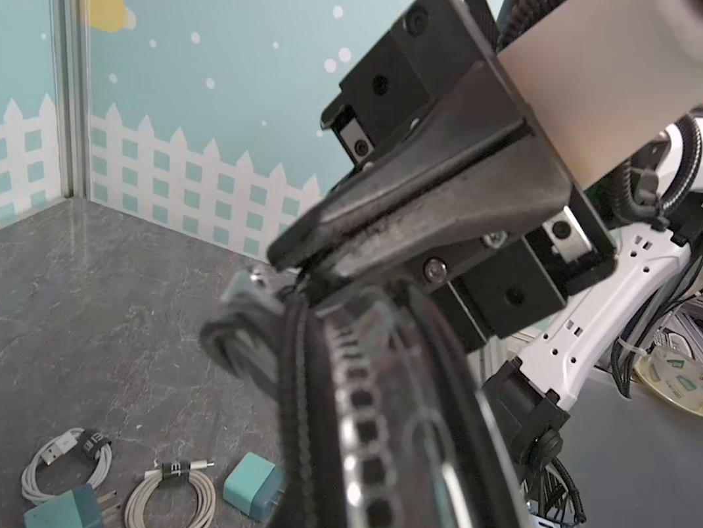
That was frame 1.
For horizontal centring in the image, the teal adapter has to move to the right.
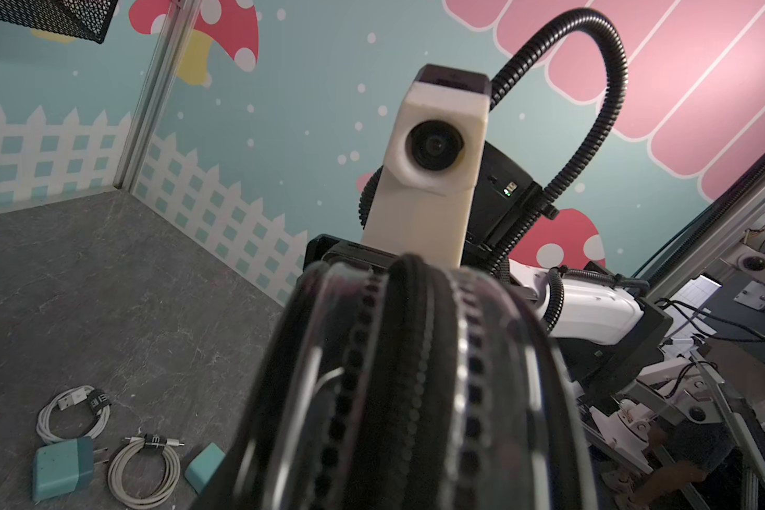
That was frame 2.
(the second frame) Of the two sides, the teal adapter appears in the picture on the left.
